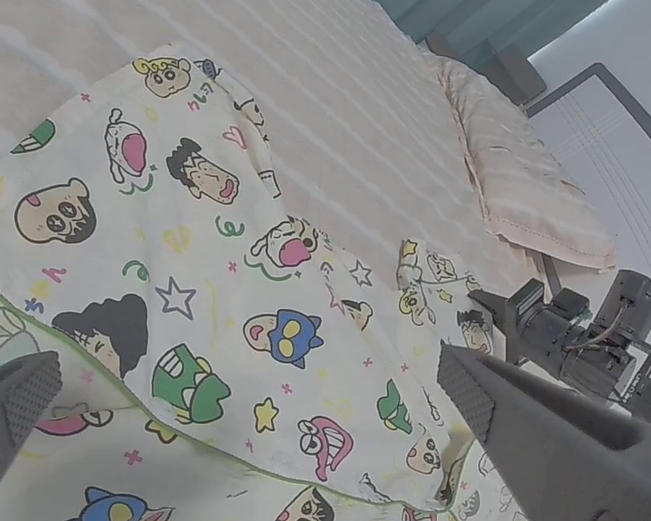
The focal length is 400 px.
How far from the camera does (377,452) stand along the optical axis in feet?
1.006

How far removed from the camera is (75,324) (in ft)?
0.577

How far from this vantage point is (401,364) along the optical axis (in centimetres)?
36.2

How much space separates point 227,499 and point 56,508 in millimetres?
92

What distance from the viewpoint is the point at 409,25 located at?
1430mm

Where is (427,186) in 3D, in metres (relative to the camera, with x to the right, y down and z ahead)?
(0.161, -0.111, 0.631)

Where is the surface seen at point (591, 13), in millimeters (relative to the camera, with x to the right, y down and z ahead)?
(1111, -889, 1292)

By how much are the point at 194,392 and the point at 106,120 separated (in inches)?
7.23

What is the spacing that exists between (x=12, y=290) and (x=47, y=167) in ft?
0.248

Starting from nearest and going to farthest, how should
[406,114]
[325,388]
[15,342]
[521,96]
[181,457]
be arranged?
[15,342] < [181,457] < [325,388] < [406,114] < [521,96]

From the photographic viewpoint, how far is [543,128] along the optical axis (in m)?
1.234

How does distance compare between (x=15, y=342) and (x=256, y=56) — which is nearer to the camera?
(x=15, y=342)

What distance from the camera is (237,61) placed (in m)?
0.384

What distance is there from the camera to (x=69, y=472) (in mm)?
153

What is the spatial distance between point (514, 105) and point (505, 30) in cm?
46.7

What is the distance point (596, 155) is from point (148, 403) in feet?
4.136

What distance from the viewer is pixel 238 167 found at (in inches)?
11.89

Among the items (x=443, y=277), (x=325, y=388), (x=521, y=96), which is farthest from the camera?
(x=521, y=96)

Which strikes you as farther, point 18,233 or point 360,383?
point 360,383

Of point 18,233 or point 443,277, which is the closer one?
point 18,233

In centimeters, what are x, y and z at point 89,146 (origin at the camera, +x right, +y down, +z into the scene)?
(-14.7, -6.7, 21.7)

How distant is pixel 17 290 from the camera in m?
0.165

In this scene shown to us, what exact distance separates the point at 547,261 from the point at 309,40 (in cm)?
84.3
